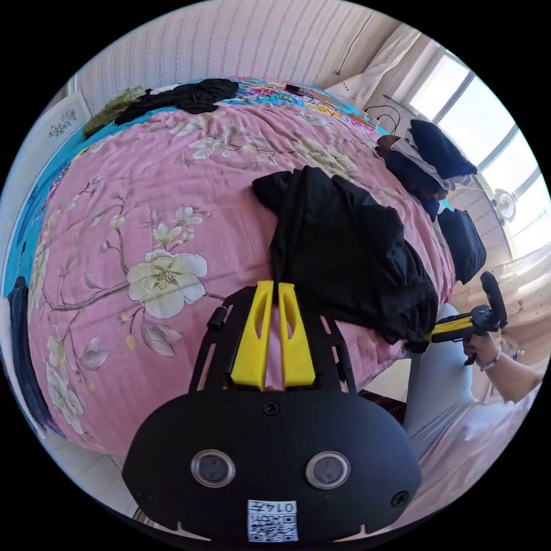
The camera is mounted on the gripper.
**Question:** Is the point at x=380, y=357 less than 10cm from the camera?
Options: No | Yes
**Answer:** No

**Question:** Let me know the depth of the point at x=268, y=159.
Options: 56.7cm | 12.7cm | 26.8cm | 6.0cm
**Answer:** 26.8cm

**Question:** Can you tell if the point at x=288, y=206 is more than 30cm away from the camera?
Options: Yes | No
**Answer:** No

**Question:** Depth of the point at x=168, y=330 from the viewer?
Options: 14.7cm | 28.1cm
**Answer:** 14.7cm

**Question:** i need the depth for the point at x=220, y=171
Options: 23.0cm | 5.3cm | 11.0cm
**Answer:** 23.0cm

**Question:** What's the range from the camera to the point at x=147, y=306?
Options: 25.7cm | 14.6cm
**Answer:** 14.6cm

